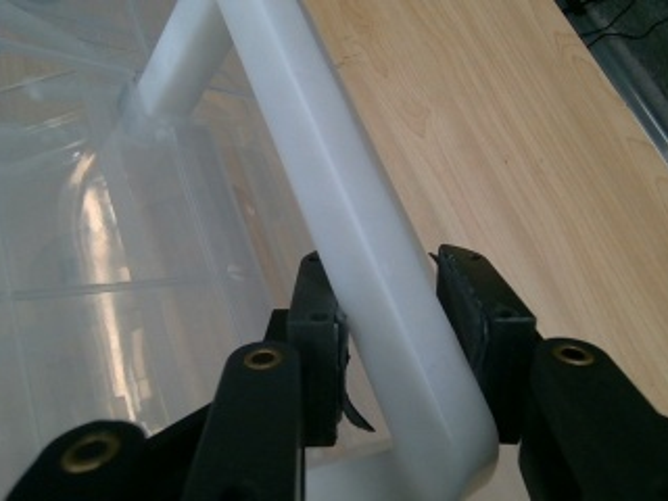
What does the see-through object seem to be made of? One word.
Plastic

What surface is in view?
A light wood-grain surface.

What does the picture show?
A black two-fingered gripper is positioned around a white handle bar, beside a clear plastic container on a wood-grain surface.

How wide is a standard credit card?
A standard credit card is about 85.6 mm wide.

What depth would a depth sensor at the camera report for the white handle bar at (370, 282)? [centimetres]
8.4 cm

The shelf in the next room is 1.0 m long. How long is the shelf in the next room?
The shelf in the next room is 1.0 m long.

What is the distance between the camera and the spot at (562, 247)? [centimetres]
34.9 cm

